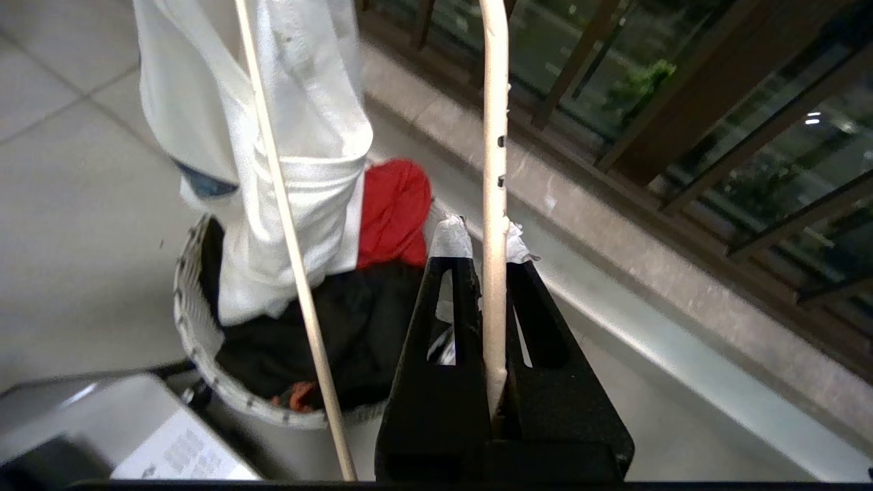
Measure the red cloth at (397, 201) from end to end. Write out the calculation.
True size ≈ 13.8 cm
Opposite edges: (393, 261), (400, 159)
Size in the image = √((400 - 393)² + (261 - 159)²) = 102 px
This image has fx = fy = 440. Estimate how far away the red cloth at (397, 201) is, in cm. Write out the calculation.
Distance from the camera = focal length × true size / size in the image = 440 × 13.8 / 102 = 59.5 cm
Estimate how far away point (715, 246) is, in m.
0.708
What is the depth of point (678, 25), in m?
0.552
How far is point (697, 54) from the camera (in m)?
0.533
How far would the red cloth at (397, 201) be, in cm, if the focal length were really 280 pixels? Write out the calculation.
Distance from the camera = focal length × true size / size in the image = 280 × 13.8 / 102 = 37.9 cm
